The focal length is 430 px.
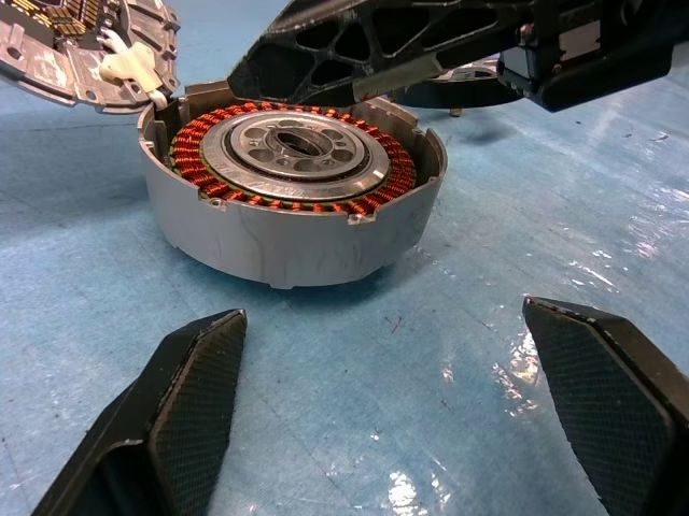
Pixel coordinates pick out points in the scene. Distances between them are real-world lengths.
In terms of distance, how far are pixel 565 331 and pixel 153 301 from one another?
10.3 cm

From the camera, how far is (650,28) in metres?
0.09

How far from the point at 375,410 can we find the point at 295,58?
85mm

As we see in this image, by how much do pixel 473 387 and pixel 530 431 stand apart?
0.02 m

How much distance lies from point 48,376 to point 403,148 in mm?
124

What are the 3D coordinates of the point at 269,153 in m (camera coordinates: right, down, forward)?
(-0.023, -0.033, 0.128)

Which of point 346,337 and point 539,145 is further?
point 539,145

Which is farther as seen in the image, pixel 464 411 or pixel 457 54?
pixel 464 411

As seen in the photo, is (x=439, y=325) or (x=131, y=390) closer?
(x=131, y=390)

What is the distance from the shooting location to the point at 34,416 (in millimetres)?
90

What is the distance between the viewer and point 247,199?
114mm

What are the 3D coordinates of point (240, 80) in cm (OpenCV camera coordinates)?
(-2.6, -4.4, 10.3)

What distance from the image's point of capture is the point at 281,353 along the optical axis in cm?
11.2

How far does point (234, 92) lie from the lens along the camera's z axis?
11.2 centimetres

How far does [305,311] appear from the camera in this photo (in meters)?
0.12

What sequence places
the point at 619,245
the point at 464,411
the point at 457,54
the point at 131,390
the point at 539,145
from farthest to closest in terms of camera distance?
1. the point at 539,145
2. the point at 619,245
3. the point at 464,411
4. the point at 457,54
5. the point at 131,390

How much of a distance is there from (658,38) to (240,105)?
12.3 centimetres

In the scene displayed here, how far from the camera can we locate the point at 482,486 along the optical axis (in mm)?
96

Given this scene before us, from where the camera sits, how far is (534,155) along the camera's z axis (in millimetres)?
241

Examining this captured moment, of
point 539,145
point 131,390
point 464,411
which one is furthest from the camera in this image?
point 539,145

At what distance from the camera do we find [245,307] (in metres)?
0.12

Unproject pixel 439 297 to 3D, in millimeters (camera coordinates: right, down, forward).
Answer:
(31, 12, 139)
